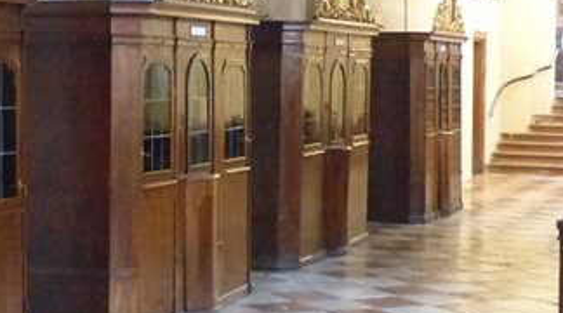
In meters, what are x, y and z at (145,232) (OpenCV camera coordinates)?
(-0.82, 0.45, 7.75)

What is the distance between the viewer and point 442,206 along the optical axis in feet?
48.4

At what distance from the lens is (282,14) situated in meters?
13.3

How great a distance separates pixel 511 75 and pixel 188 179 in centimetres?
1483

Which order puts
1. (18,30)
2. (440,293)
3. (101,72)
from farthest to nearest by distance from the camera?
1. (440,293)
2. (101,72)
3. (18,30)

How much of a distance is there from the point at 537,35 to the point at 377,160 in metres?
9.27

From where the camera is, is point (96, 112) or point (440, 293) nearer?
point (96, 112)

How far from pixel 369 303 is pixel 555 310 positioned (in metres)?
1.26

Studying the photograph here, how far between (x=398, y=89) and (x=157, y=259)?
666 centimetres

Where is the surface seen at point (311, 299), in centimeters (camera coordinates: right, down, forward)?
(21, 102, 931)

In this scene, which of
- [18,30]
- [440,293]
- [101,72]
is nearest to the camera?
[18,30]

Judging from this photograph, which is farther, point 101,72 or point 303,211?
point 303,211

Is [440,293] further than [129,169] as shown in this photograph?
Yes

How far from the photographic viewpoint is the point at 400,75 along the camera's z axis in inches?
557

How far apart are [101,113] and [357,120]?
16.1 ft

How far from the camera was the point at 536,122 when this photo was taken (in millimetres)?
22393

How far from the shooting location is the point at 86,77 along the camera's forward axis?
7.53 m

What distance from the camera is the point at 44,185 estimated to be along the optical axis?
7.68 meters

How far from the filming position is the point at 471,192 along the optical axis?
1754cm

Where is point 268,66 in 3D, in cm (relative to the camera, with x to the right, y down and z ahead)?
(-11, -72, 1040)

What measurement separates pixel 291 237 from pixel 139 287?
9.91 ft

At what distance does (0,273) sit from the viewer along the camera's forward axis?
247 inches

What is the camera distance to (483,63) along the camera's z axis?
20.3 metres
